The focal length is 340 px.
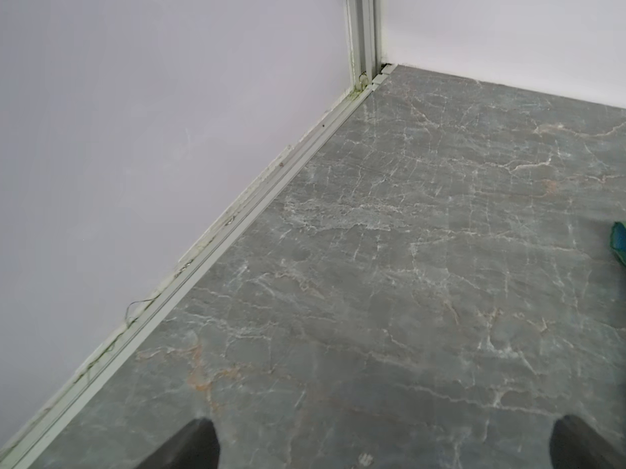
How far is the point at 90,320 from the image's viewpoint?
262 millimetres

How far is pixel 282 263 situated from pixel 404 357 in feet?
0.384

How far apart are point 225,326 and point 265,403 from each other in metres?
0.062

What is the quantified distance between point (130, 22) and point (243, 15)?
0.103 metres

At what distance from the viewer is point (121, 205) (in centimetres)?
27.7

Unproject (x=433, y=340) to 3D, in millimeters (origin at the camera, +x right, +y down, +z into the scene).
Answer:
(78, 63, 204)

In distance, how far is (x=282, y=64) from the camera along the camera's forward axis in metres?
0.377

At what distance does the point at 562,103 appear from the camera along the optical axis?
1.118ft

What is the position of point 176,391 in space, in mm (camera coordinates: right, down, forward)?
(-80, 90, 223)

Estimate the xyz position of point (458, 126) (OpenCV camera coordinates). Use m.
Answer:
(0.158, -0.109, 0.346)

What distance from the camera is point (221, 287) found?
0.271m

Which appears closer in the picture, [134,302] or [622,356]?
[622,356]

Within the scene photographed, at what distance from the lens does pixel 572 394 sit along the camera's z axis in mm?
165

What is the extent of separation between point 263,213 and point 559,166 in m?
0.275

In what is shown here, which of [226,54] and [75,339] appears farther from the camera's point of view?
[226,54]

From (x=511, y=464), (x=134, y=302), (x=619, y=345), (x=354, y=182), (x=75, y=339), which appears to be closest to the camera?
(x=511, y=464)

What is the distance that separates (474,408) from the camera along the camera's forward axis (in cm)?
17.4

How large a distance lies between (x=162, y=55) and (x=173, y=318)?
0.184 m

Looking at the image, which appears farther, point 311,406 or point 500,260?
point 500,260

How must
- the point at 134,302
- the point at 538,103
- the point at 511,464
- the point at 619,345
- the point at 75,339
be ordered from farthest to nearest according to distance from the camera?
the point at 538,103 → the point at 134,302 → the point at 75,339 → the point at 619,345 → the point at 511,464

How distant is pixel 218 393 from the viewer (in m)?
0.216

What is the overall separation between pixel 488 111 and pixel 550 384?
28.6 centimetres

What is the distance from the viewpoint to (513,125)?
331 mm
